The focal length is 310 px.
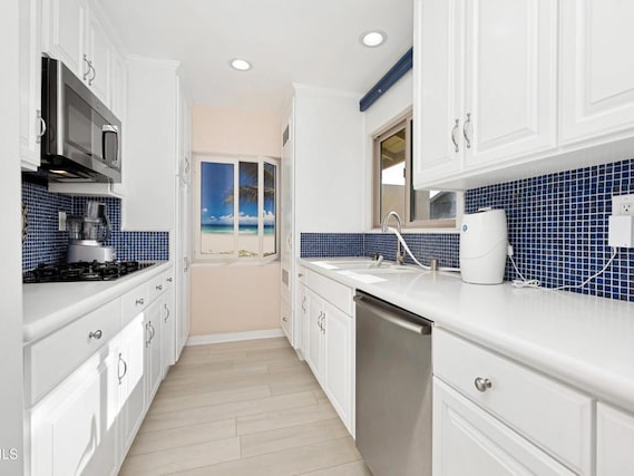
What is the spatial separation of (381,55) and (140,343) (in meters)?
2.41

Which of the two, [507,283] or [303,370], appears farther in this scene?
[303,370]

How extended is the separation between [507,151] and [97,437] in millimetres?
1760

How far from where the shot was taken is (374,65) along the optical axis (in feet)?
7.75

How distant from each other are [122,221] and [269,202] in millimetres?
1543

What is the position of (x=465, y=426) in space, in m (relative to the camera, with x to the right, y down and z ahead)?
(0.39, 0.50, 0.80)

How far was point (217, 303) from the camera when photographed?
130 inches

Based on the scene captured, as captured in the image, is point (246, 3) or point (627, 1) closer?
point (627, 1)

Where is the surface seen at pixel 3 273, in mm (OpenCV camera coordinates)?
(-637, 73, 651)

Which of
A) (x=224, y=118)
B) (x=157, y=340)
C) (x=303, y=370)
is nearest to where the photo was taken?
(x=157, y=340)

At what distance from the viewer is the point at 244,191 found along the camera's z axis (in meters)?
3.50

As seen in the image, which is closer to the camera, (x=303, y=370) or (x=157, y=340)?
(x=157, y=340)

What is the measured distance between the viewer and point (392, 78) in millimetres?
2374

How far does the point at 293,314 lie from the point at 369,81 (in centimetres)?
213

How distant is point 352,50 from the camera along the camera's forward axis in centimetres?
218

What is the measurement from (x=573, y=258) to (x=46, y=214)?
2728mm

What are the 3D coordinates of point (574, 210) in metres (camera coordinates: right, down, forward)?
(0.97, -0.10, 1.13)

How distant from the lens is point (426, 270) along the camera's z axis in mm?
1930

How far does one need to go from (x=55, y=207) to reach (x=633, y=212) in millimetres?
2908

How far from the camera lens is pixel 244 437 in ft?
5.63

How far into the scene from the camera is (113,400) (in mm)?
1281

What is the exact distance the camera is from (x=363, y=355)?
1404mm

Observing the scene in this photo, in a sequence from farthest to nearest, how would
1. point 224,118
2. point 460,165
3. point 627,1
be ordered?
point 224,118 → point 460,165 → point 627,1
